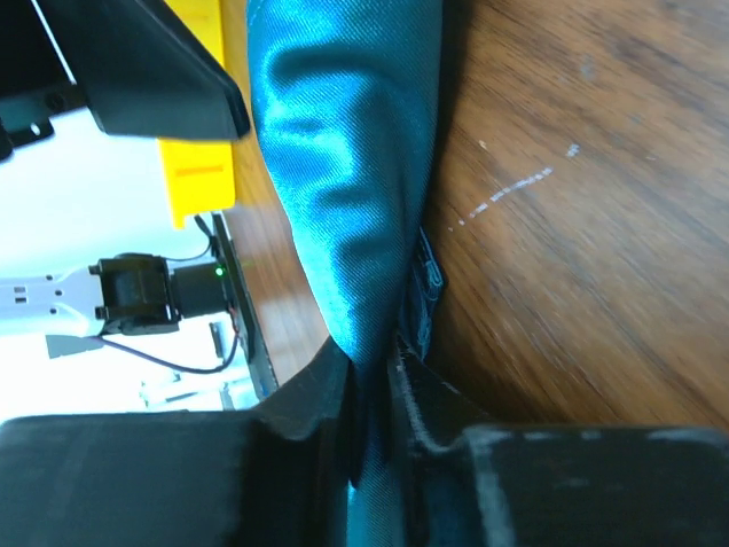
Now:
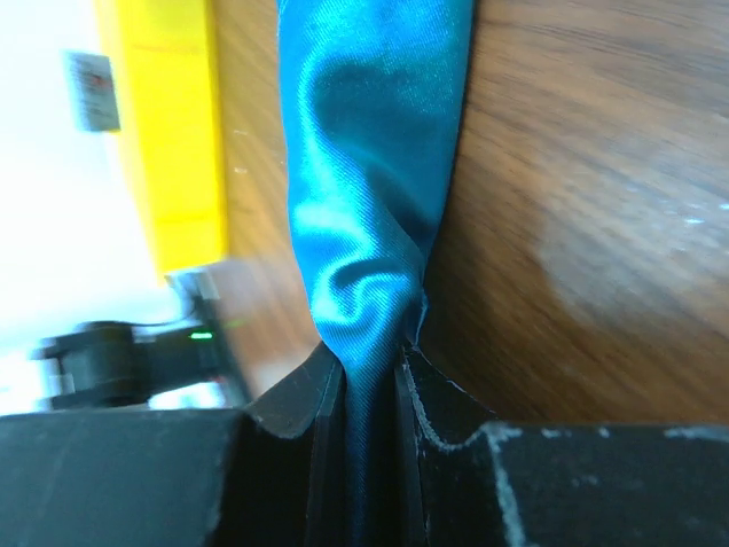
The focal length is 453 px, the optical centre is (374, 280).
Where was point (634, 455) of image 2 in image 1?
on the gripper
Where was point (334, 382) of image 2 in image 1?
on the gripper
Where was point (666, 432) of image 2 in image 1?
on the gripper
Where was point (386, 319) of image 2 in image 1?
moved
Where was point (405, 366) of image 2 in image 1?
on the gripper
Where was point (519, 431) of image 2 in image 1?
on the gripper
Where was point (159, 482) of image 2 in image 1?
on the gripper
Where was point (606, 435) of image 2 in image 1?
on the gripper
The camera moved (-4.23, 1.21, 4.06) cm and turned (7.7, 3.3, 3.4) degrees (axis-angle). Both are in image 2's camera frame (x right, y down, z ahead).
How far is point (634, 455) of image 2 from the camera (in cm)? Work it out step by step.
In image 1: it moves with the camera, so can't triangulate
Depth ~ 3.2 cm
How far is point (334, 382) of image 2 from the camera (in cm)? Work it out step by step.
In image 1: it moves with the camera, so can't triangulate
Depth ~ 9.5 cm
